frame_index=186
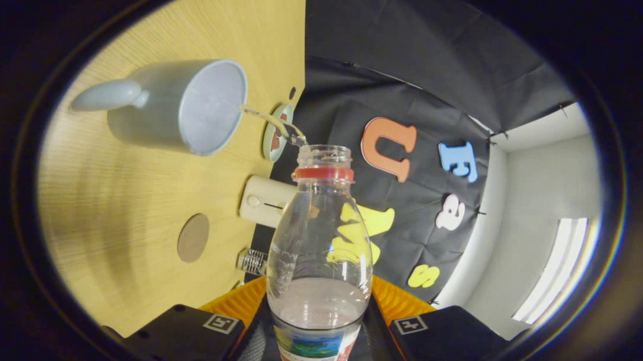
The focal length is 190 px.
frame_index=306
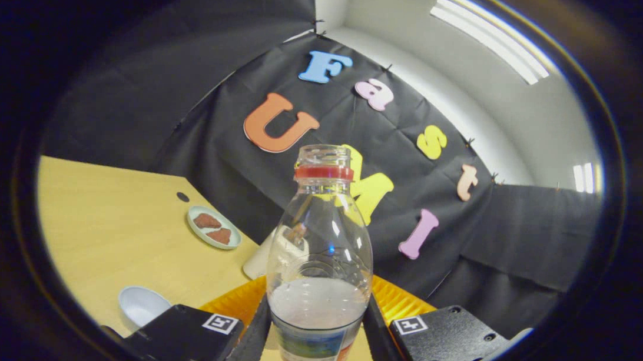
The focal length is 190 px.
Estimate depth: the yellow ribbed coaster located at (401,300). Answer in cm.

~8.4 centimeters

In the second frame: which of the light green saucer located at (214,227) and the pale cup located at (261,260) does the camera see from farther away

the light green saucer

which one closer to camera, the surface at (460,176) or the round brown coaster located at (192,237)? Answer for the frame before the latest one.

the round brown coaster located at (192,237)

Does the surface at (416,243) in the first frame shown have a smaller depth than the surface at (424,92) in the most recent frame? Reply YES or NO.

YES

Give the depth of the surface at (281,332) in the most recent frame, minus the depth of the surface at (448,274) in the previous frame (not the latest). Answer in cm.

-96.0 centimeters

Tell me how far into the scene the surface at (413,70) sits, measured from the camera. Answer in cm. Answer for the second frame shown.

~122.0 centimeters

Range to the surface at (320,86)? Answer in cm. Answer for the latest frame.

~96.2 centimeters

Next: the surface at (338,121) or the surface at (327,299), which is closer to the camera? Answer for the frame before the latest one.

the surface at (327,299)

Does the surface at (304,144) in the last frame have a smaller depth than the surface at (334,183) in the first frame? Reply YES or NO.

NO

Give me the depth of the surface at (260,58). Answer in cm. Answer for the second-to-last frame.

~30.3 centimeters

